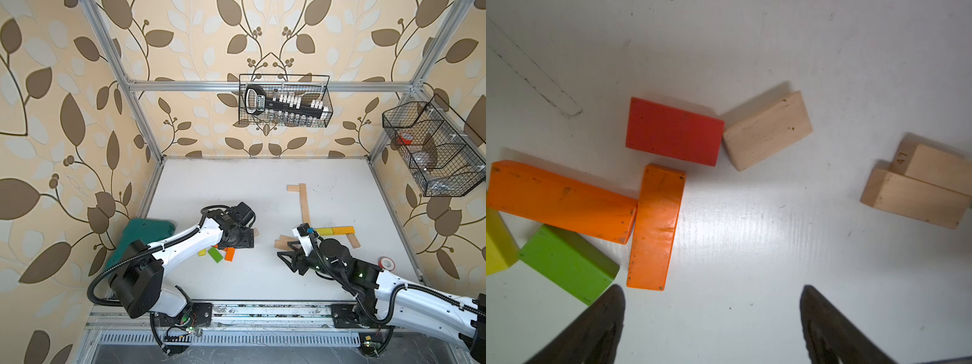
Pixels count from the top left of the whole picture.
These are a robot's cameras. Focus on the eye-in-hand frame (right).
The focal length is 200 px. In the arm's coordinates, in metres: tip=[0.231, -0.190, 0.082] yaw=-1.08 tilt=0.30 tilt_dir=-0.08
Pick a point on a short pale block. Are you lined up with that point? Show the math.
Short pale block: at (767, 131)
Going straight down, the gripper lands at: (697, 229)
Gap right in the image ≈ 0.046 m
Gap up in the image ≈ 0.072 m
Image right, in the arm's axes = (cos(yaw), sin(yaw)) = (cos(-1.08), sin(-1.08)) = (0.471, -0.882)
Image up, in the arm's axes = (-sin(yaw), cos(yaw)) = (0.882, 0.471)
Move = gap right × image right + gap up × image up = 0.046 × (0.471, -0.882) + 0.072 × (0.882, 0.471) = (0.085, -0.007) m
Target = tip + move = (0.231, -0.190) + (0.085, -0.007) = (0.316, -0.197) m
Length of the move = √(0.085² + (-0.007)²) = 0.085 m
Lined up (within 0.02 m)? 0.085 ≥ 0.02, so no
